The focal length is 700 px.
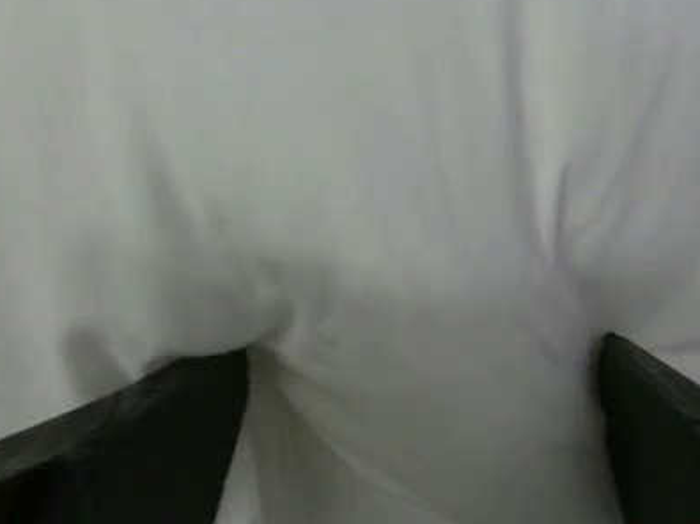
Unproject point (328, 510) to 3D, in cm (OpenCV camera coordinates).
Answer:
(-0.4, 5.3, 14.7)

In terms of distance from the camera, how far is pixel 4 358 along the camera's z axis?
0.14 m

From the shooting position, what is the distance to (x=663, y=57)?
0.12m

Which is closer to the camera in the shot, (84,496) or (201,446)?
(84,496)

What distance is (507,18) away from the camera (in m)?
0.12

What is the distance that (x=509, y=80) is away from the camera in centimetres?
11.7

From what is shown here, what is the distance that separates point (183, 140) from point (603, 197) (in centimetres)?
7.5

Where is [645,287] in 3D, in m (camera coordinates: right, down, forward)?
(0.056, 0.005, 0.125)

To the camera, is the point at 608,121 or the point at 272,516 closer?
the point at 608,121

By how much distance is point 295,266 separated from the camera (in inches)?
4.79

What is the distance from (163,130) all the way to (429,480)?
8.4cm

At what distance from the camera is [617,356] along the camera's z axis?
12.4 centimetres

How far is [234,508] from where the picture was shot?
0.14m

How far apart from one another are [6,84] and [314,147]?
5.8 centimetres

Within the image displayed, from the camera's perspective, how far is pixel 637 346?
126 millimetres

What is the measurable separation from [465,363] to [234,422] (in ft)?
0.16

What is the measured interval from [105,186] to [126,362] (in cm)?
3.2

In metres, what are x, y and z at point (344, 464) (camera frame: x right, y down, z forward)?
(-0.001, 0.042, 0.144)

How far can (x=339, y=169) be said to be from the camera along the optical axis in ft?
0.39

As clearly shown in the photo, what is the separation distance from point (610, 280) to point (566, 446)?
1.39 inches
